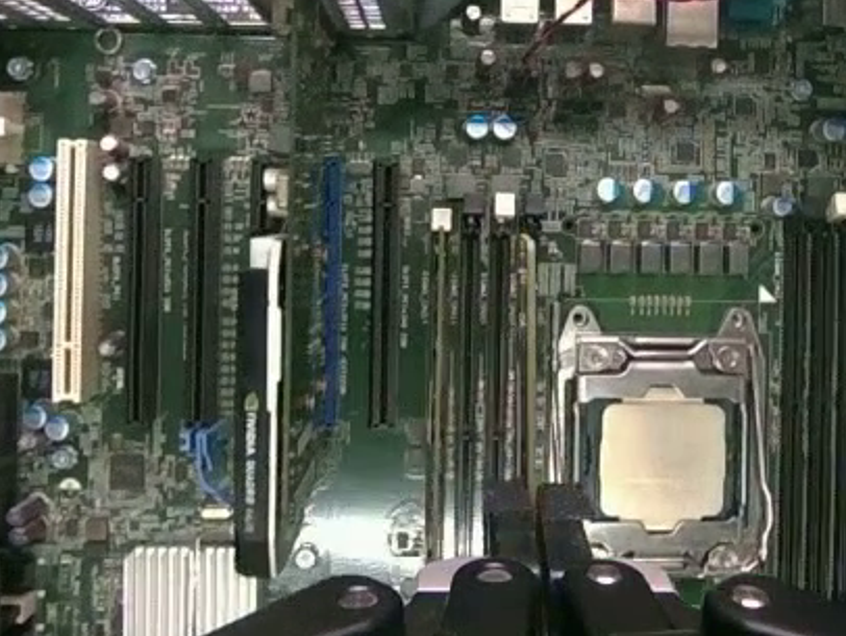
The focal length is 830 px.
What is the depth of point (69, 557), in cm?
27.9
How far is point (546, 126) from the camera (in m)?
0.288
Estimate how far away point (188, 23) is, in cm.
27.5
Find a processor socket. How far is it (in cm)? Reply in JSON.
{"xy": [661, 451], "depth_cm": 28.2}
